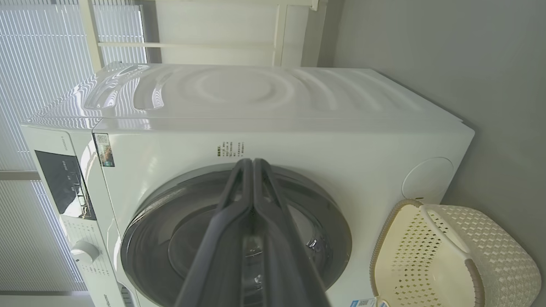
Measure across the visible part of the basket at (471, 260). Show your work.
Physical span ≈ 28.9 cm
Opposite edges: (372, 260), (533, 260)
Span in the image = 533 - 372 = 161 px
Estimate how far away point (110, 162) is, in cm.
47.2
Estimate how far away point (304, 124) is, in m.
0.50
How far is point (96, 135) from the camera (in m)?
0.45
